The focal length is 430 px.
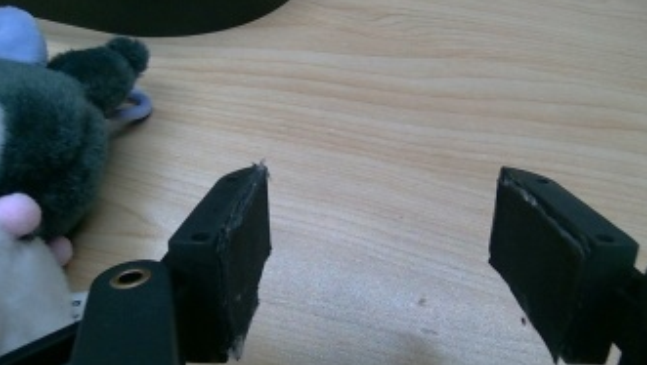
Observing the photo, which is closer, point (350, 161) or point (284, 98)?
point (350, 161)

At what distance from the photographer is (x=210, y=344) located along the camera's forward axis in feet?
0.240

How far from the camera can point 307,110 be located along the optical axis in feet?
0.592

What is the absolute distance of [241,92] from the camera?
0.185m

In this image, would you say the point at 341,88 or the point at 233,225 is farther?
the point at 341,88

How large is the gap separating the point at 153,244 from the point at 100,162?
1.18 inches

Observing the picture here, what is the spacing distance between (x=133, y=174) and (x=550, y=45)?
21.4cm

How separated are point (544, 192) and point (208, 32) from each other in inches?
7.12

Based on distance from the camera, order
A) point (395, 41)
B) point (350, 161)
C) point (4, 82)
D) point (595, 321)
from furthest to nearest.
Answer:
point (395, 41), point (350, 161), point (4, 82), point (595, 321)

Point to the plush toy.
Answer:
(2, 162)

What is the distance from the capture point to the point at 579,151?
0.175 m

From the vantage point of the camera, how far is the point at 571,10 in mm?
248

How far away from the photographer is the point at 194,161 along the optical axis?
160mm

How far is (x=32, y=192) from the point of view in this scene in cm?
10.9

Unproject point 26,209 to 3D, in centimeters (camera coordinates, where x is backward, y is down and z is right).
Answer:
(-10.2, 0.6, -6.9)

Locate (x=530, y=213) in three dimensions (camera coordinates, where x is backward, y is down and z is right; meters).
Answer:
(-0.080, 0.006, 0.040)

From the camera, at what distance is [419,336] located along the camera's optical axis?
0.404 ft

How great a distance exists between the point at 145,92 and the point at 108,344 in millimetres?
148
